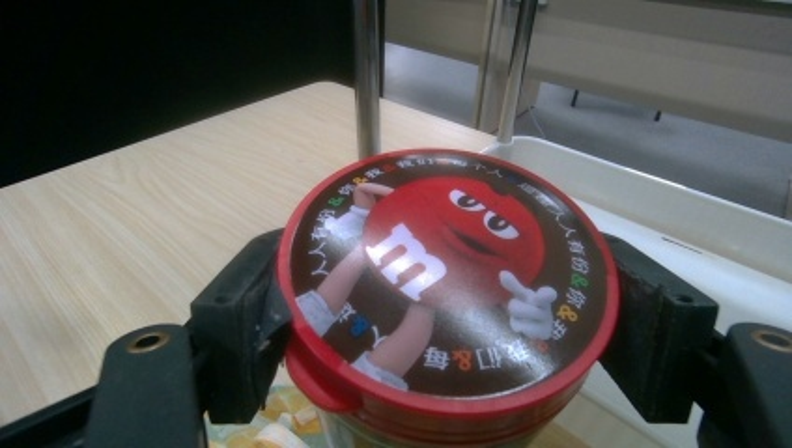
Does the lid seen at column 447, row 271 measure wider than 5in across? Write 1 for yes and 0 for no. 0
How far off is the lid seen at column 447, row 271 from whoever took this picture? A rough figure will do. About 0.08m
